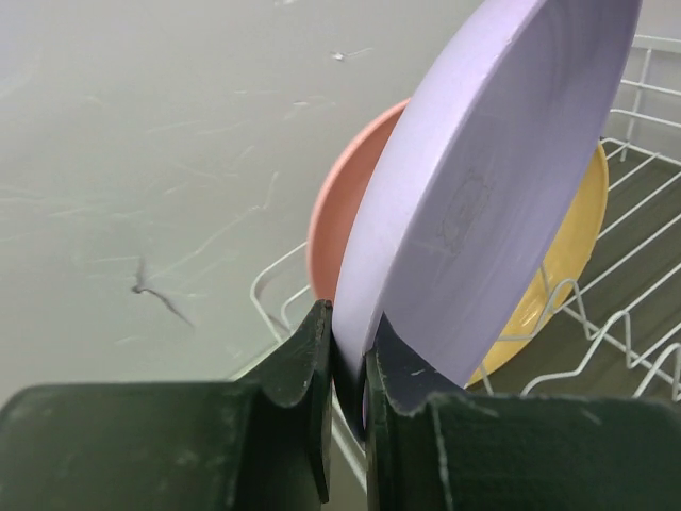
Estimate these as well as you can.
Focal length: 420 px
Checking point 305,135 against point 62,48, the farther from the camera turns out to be point 305,135.
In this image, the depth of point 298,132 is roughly 372 mm.
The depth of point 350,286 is 102 mm.
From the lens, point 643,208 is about 373 mm away.
